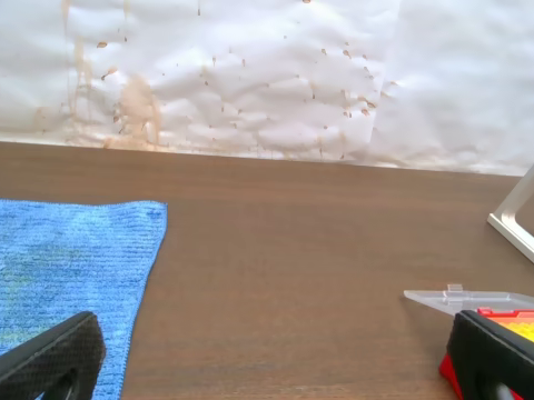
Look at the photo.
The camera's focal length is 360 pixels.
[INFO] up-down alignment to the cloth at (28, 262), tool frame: 13 cm down
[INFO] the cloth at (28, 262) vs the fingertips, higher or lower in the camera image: higher
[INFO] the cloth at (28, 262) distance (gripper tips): 33 cm
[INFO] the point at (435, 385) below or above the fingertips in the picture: below
